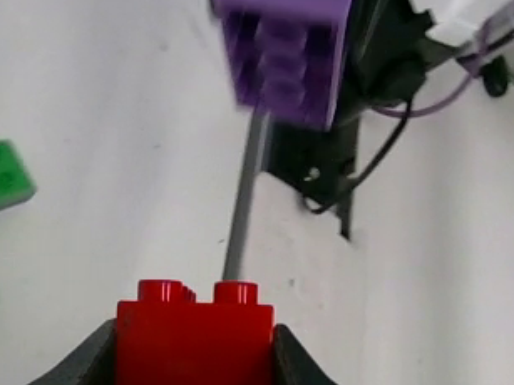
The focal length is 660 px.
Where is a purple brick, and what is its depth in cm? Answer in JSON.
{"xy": [283, 39], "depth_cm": 16.1}
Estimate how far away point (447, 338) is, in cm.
61.9
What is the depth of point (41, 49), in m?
0.447
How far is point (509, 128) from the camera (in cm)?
86.9
